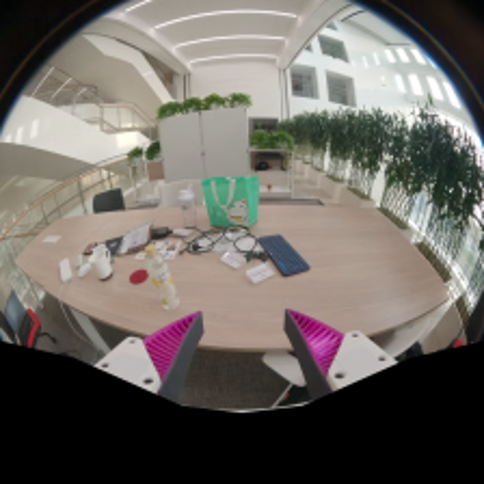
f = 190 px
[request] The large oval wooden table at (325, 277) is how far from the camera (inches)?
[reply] approx. 25.2in
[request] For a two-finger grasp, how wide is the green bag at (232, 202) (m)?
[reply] approx. 0.267m
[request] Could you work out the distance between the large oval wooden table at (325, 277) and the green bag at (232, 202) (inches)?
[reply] approx. 21.7in
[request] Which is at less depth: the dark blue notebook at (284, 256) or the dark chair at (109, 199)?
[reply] the dark blue notebook
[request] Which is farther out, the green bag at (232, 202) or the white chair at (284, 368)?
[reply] the green bag
